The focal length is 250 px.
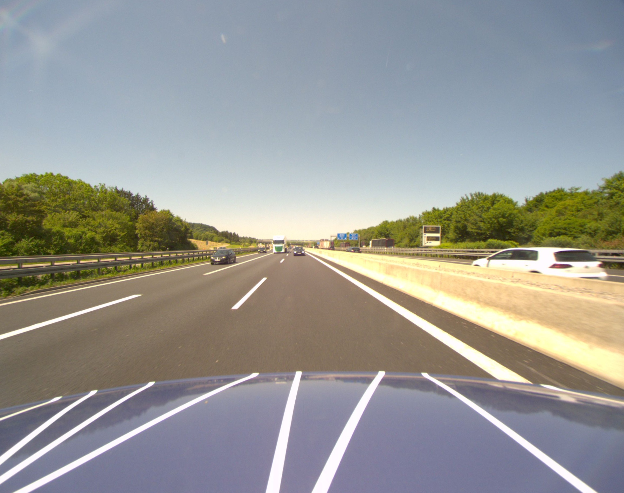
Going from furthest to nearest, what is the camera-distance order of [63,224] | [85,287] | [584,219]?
[584,219] > [63,224] > [85,287]

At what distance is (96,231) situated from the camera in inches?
1412

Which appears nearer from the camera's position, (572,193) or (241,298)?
(241,298)

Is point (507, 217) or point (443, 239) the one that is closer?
point (507, 217)

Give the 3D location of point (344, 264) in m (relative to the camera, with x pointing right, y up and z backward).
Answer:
(2.22, -1.28, -17.78)

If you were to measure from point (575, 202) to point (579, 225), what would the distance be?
900 centimetres

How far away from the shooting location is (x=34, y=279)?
986 centimetres

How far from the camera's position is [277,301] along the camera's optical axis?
7325mm

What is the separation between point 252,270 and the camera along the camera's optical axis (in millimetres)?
17136

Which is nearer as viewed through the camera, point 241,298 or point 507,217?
point 241,298

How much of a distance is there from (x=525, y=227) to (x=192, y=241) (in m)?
73.4

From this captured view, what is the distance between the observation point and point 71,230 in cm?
2993

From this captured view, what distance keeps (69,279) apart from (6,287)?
2521mm

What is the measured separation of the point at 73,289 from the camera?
10718 mm

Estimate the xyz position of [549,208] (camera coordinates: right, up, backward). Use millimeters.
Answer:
(44524, 7072, -48889)

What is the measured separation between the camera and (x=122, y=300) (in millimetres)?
7876

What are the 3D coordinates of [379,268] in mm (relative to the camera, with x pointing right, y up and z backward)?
(2771, -919, -10438)

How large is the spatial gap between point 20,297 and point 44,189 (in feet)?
213

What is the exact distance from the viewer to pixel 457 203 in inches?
2705

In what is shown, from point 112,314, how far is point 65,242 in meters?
33.1

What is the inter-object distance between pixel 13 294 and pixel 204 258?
73.6ft

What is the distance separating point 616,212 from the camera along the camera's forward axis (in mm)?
33656

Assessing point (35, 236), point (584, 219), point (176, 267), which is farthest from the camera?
point (584, 219)
